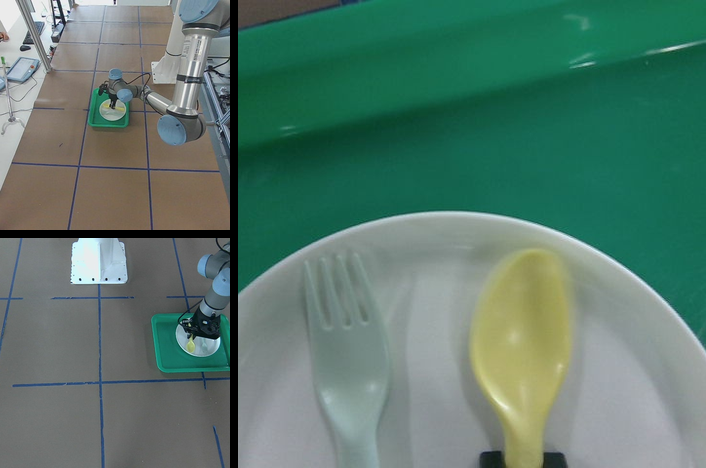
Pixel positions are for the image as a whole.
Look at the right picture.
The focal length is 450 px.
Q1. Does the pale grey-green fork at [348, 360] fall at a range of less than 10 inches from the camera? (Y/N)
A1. Y

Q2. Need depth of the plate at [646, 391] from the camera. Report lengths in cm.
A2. 14.8 centimetres

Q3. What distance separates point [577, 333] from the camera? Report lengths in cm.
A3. 15.0 centimetres

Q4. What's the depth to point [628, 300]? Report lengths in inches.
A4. 5.6 inches

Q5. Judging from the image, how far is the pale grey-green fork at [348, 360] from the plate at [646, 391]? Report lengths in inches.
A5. 3.9 inches

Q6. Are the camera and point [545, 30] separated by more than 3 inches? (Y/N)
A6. Y

